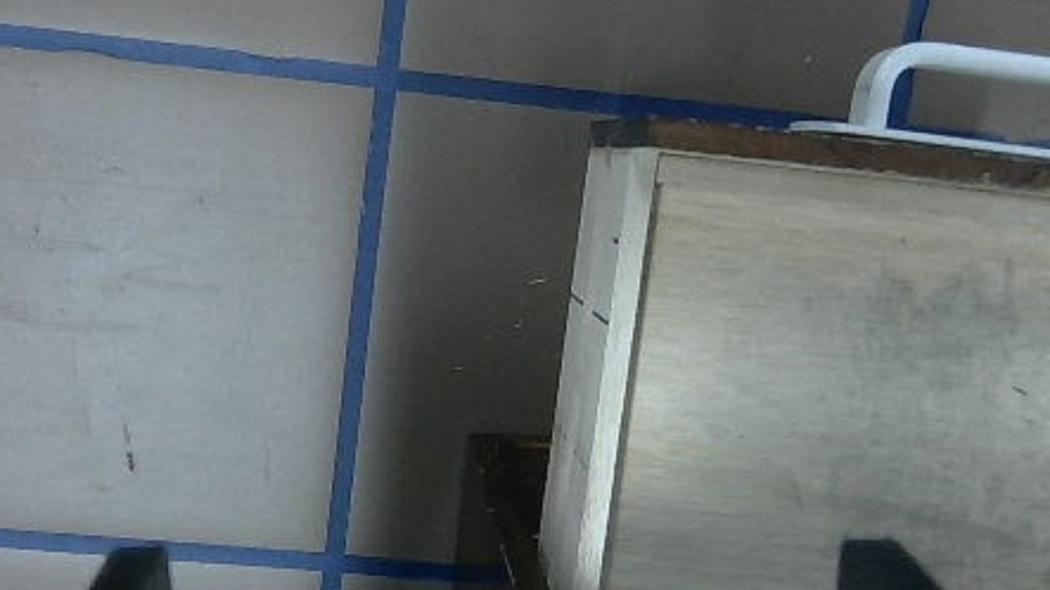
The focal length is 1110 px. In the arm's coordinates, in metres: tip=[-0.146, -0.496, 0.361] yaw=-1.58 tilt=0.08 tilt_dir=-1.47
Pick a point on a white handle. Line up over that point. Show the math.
White handle: pixel (882, 72)
Going straight down, the gripper lands at: (405, 215)
Gap right in the image: about 0.149 m
Gap up in the image: about 0.063 m
Image right, in the arm's axes = (cos(yaw), sin(yaw)) = (cos(-1.58), sin(-1.58)) = (-0.009, -1.000)
Image up, in the arm's axes = (-sin(yaw), cos(yaw)) = (1.000, -0.009)
Move = gap right * image right + gap up * image up = 0.149 * (-0.009, -1.000) + 0.063 * (1.000, -0.009) = (0.062, -0.150) m
Target = tip + move = (-0.146, -0.496) + (0.062, -0.150) = (-0.084, -0.646) m
Distance to move = sqrt(0.062^2 + (-0.150)^2) = 0.162 m
Already lined up (within 0.02 m)? 0.162 >= 0.02, so no
